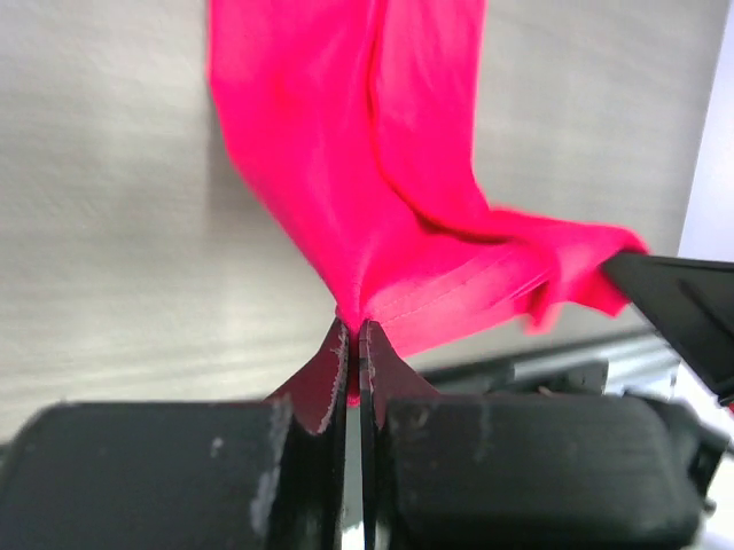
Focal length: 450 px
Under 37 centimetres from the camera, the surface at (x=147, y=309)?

Yep

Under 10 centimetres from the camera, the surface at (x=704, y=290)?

Nope

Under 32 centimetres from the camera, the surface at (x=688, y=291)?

Yep

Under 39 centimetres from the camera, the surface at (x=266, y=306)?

Yep

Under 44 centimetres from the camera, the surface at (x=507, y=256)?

Yep

